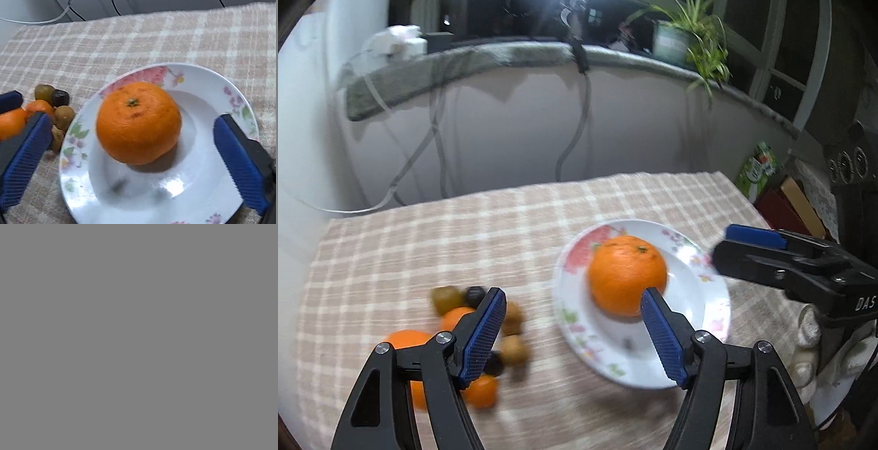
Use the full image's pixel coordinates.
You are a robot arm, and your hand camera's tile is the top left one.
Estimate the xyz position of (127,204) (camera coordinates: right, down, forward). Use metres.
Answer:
(-0.009, 0.085, 0.196)

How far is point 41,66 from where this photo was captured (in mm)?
370

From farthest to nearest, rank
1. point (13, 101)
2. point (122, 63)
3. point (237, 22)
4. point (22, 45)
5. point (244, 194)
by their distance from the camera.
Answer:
point (22, 45) → point (122, 63) → point (237, 22) → point (13, 101) → point (244, 194)

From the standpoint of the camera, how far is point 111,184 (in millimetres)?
213

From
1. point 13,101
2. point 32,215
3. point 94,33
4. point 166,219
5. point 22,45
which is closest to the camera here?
point 166,219

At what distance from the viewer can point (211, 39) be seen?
260 mm

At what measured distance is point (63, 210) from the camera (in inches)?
8.74

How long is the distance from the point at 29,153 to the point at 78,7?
60.3 cm

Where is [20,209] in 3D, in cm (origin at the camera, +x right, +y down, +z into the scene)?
(-13.8, 12.9, 24.0)

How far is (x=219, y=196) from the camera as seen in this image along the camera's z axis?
15.7 centimetres

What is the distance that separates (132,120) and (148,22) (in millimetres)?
199

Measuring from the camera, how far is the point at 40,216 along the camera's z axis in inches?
8.97

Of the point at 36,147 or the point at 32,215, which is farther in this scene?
the point at 32,215

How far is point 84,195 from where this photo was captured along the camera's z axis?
199mm

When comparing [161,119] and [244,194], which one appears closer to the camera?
[244,194]

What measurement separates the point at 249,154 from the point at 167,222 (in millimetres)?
110

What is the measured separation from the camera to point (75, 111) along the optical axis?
289 millimetres

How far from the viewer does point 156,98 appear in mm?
184

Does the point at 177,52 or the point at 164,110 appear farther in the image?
the point at 177,52

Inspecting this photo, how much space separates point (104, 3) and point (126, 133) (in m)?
0.479

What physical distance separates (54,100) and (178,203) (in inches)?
7.96

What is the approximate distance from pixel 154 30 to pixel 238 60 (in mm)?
131

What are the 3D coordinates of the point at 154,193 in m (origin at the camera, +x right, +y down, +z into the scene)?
(0.015, 0.074, 0.197)
